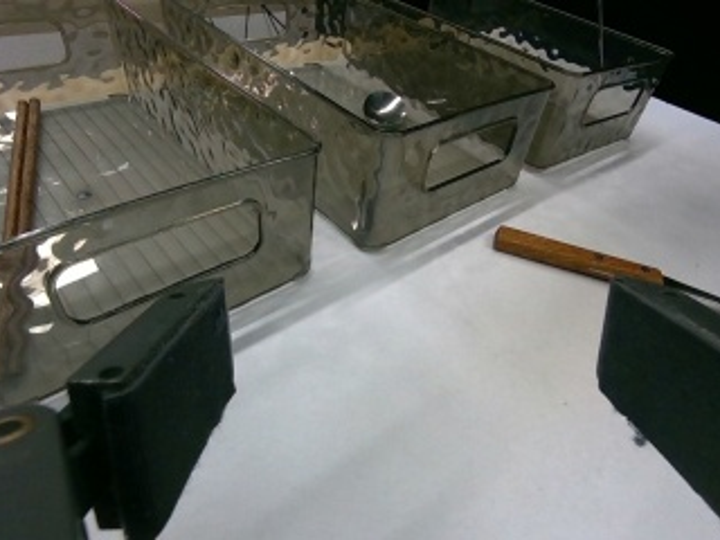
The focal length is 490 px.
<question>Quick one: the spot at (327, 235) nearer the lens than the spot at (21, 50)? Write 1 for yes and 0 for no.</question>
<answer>1</answer>
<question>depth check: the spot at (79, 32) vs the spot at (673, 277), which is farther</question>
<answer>the spot at (79, 32)</answer>
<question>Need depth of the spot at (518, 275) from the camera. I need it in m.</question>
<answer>approx. 0.286 m</answer>
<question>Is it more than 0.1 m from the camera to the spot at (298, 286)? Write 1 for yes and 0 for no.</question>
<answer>1</answer>
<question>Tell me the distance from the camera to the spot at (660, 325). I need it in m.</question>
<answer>approx. 0.079 m</answer>
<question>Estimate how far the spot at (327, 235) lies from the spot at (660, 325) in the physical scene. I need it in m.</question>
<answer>approx. 0.228 m</answer>
